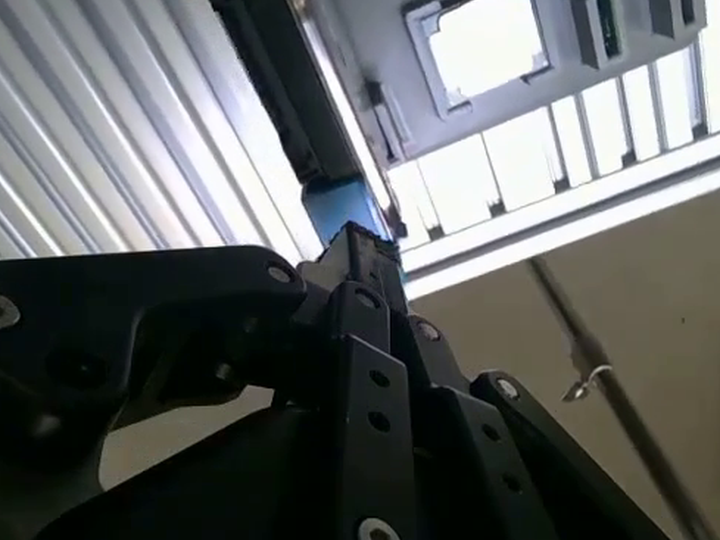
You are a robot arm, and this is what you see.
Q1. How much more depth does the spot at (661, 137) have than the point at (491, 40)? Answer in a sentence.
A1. The additional distance from the camera to the spot at (661, 137), beyond the point at (491, 40), is 5.2 cm.

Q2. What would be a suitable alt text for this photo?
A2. A black robotic gripper reaches toward a blue piece beside a grey panel with a bright rectangular opening.

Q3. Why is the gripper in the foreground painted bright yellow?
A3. The gripper isn't bright yellow; it is black.

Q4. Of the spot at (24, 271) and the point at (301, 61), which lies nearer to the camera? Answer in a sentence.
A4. Of the spot at (24, 271) and the point at (301, 61), the one in front from the camera's view is the spot at (24, 271).

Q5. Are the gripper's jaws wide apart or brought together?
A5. Brought together

